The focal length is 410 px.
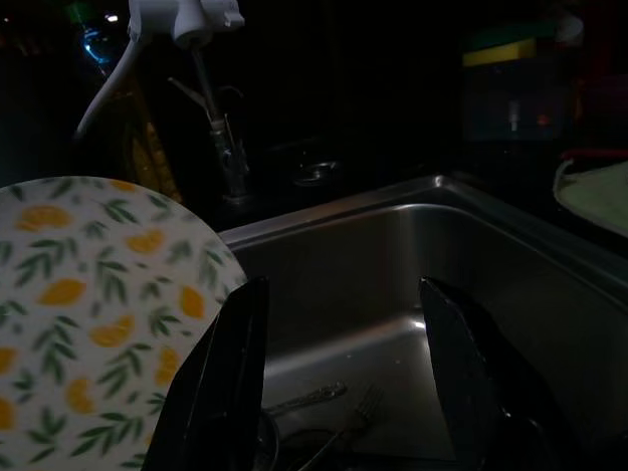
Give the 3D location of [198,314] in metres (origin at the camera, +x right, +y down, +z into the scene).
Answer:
(-0.064, 0.044, 0.227)

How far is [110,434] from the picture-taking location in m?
0.193

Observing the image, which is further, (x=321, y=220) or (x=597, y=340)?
(x=321, y=220)

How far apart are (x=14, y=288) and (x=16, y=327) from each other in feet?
0.063

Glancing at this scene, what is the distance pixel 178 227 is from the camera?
23.3 centimetres

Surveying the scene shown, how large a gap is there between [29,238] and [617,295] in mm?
354

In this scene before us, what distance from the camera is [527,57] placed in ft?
1.580

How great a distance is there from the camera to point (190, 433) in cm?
6.3

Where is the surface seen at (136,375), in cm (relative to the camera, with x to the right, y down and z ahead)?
(-9.1, 7.2, 20.9)

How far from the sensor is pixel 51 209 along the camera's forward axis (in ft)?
0.689

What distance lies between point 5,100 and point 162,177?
0.163 metres

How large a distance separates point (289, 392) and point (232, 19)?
0.403 meters

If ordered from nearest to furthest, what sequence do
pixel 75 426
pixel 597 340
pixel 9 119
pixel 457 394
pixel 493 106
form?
pixel 457 394 < pixel 75 426 < pixel 597 340 < pixel 9 119 < pixel 493 106

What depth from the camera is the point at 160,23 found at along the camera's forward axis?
0.295 meters

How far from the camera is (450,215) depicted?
45.3 centimetres

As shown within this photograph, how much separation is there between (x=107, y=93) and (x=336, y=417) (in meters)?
0.419

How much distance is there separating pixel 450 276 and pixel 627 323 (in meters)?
0.208

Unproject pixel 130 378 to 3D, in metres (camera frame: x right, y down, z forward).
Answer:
(-0.094, 0.073, 0.208)

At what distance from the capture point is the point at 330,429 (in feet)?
1.486

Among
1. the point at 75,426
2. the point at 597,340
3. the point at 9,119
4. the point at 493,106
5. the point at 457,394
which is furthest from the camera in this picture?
the point at 493,106

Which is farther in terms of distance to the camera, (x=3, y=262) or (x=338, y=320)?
(x=338, y=320)

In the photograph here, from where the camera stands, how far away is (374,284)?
1.688 ft

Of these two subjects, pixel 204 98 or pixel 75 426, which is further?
pixel 204 98
